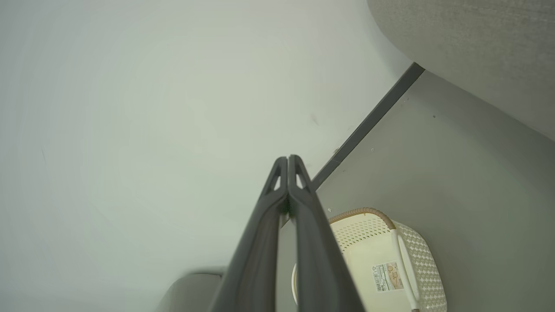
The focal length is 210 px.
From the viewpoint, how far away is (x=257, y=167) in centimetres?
69.3

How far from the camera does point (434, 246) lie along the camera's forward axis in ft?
1.339

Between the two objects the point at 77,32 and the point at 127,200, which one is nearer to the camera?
the point at 77,32

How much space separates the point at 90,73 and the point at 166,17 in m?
0.199

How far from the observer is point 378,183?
0.560 meters

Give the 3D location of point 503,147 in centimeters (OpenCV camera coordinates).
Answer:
(39.9, -1.1, 35.9)

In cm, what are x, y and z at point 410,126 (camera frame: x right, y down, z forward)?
(33.3, -6.6, 52.8)

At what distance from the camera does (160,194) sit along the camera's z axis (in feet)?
2.340

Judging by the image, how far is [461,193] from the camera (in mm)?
395

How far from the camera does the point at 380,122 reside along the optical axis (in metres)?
0.611

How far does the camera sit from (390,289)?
445 mm

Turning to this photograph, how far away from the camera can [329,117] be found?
0.602m

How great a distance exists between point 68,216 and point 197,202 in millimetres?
428

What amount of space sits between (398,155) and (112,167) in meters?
0.770

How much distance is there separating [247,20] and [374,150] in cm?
45.8

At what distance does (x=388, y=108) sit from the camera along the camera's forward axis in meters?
0.601

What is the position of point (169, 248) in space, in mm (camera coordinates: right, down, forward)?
(-438, 391, 870)

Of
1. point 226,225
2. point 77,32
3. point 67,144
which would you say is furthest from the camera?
point 226,225

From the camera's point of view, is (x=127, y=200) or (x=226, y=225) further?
(x=226, y=225)

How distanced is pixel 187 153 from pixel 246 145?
0.170 m

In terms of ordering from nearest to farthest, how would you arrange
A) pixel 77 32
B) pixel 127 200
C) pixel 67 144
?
pixel 77 32
pixel 67 144
pixel 127 200

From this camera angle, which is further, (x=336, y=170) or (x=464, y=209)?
(x=336, y=170)

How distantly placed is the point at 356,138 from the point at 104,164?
72.5 centimetres
